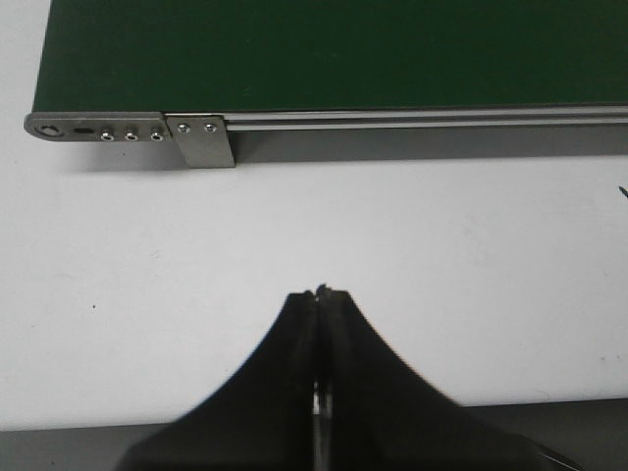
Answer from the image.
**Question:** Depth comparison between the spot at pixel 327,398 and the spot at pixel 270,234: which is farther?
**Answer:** the spot at pixel 270,234

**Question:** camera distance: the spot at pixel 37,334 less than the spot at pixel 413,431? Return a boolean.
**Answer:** false

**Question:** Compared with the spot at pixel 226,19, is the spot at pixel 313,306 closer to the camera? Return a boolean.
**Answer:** true

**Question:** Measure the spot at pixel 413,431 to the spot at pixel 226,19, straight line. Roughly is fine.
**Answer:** 12 in

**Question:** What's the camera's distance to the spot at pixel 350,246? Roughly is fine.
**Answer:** 13 in

